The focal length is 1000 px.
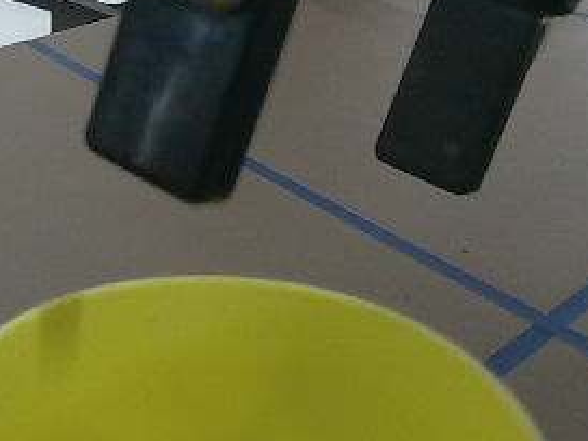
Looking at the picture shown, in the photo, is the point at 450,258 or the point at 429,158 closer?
the point at 429,158

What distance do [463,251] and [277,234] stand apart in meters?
0.092

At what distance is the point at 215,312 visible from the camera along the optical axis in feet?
0.496

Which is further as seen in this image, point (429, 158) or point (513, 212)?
point (513, 212)

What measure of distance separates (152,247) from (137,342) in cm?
33.7

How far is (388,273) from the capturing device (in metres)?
0.492

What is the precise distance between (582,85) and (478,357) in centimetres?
32.7

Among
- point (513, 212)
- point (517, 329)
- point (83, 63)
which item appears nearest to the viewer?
point (517, 329)

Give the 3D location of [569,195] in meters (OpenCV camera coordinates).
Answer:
(0.148, -0.014, 0.579)

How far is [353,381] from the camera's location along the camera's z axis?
150 millimetres

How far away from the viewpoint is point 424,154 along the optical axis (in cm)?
21.6

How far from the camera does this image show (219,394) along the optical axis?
15.4 cm

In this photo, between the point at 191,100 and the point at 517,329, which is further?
the point at 517,329

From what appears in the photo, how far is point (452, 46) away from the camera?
20.9 centimetres

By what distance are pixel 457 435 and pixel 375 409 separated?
0.013 m

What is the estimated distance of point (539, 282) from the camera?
503mm

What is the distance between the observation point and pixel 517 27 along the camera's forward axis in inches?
8.00

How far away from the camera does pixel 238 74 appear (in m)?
0.126

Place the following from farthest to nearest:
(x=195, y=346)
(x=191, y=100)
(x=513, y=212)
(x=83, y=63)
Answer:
(x=83, y=63) → (x=513, y=212) → (x=195, y=346) → (x=191, y=100)

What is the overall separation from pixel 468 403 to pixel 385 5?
69.6cm

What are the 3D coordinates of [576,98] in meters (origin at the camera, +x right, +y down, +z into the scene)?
(0.184, -0.082, 0.695)

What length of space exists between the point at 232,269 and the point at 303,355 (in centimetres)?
32.7

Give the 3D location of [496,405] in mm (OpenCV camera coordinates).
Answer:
(25, 23, 134)
